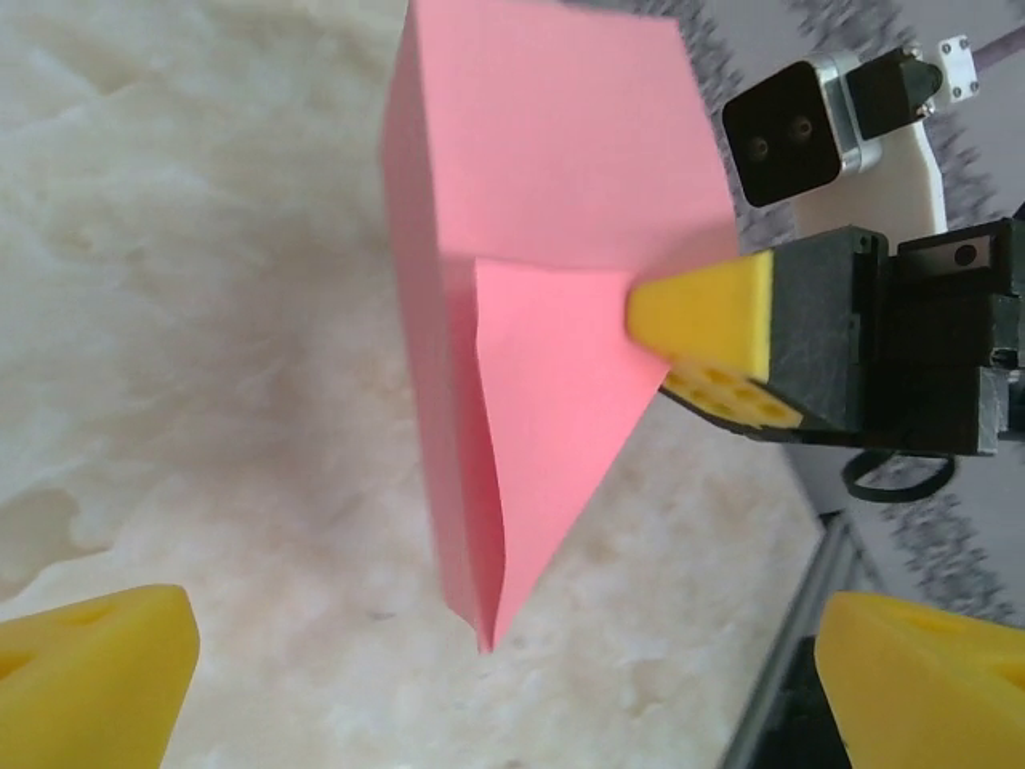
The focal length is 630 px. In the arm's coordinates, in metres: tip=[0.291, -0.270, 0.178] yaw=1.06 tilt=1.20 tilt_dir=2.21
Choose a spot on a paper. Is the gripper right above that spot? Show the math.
Paper: at (553, 167)
Going straight down, the gripper lands at: (122, 697)
Gap right in the image ≈ 0.021 m
Gap up in the image ≈ 0.123 m
Image right, in the arm's axes = (cos(yaw), sin(yaw)) = (cos(1.06), sin(1.06)) = (0.489, 0.872)
Image up, in the arm's axes = (-sin(yaw), cos(yaw)) = (-0.872, 0.489)
Move = gap right × image right + gap up × image up = 0.021 × (0.489, 0.872) + 0.123 × (-0.872, 0.489) = (-0.097, 0.078) m
Goal = tip + move = (0.291, -0.270) + (-0.097, 0.078) = (0.194, -0.192) m
Distance to move = √((-0.097)² + 0.078²) = 0.124 m
Lined up (within 0.02 m)? 0.124 ≥ 0.02, so no
